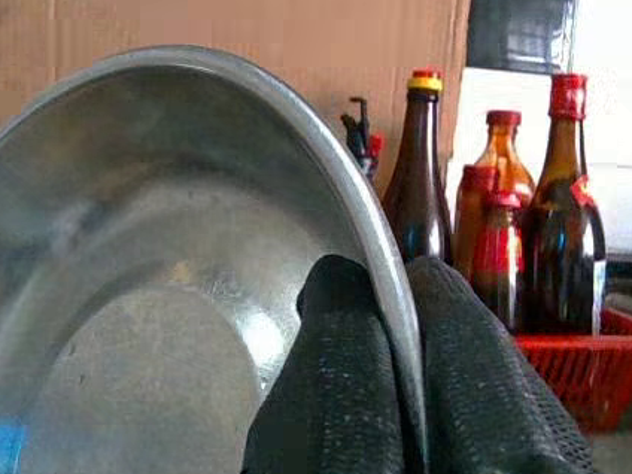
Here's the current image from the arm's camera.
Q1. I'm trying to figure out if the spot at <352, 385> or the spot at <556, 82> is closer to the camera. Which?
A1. The closer one is the spot at <352, 385>.

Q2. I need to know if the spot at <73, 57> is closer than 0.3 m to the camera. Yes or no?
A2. no

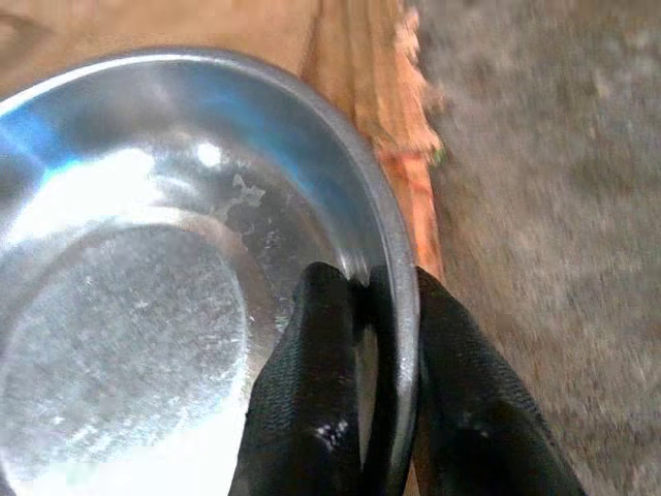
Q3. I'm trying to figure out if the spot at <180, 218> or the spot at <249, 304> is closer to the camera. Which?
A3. The closer one is the spot at <249, 304>.

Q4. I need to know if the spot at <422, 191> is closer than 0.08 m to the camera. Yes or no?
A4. no

